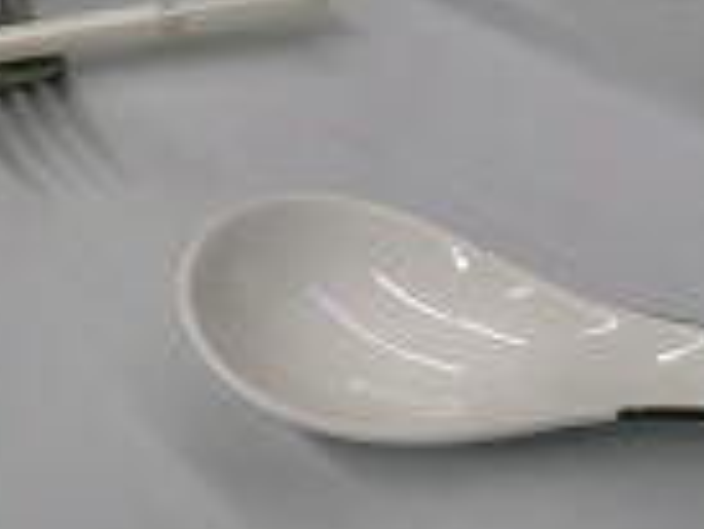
which is deeper the point at 490,423 or the point at 110,105
the point at 110,105

In the actual world, the point at 33,449 is how far from the point at 511,64, in metres? A rough figure will do.
0.12 meters

Is the point at 33,449 farther from the camera than the point at 578,2, or is it the other way around?
the point at 578,2

What is the Euclidean distance between the point at 578,2 and the point at 213,177, in metres? A rough figure will do.
0.08 meters

how far away is the point at 131,187 from the camera in this shot
Use metres. A rough figure will do.
0.22 meters

Tell me how far into the scene the point at 511,64 sits, measured from the camera. Use metres. A rough figure will do.
0.22 meters

